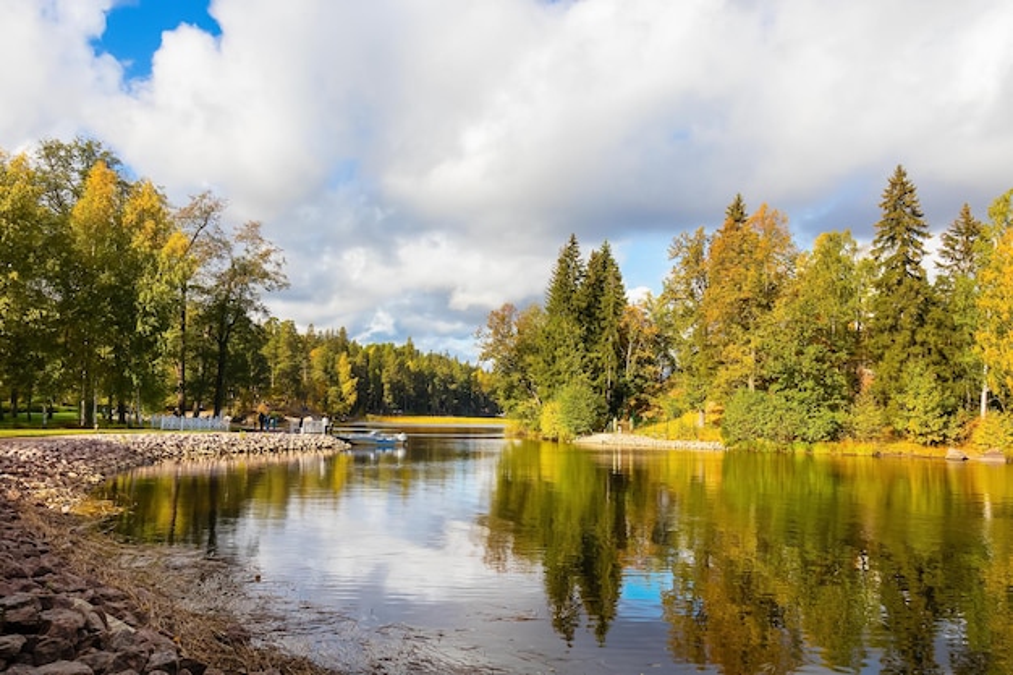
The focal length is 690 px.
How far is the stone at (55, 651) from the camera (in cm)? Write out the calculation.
Edges: (31, 654), (74, 647)
Real span: about 36.3 cm
Span in the image = sqrt((74 - 31)^2 + (654 - 647)^2) = 44 px
Distance from the camera = focal length * real span / span in the image = 690 * 36.3 / 44 = 569.2 cm
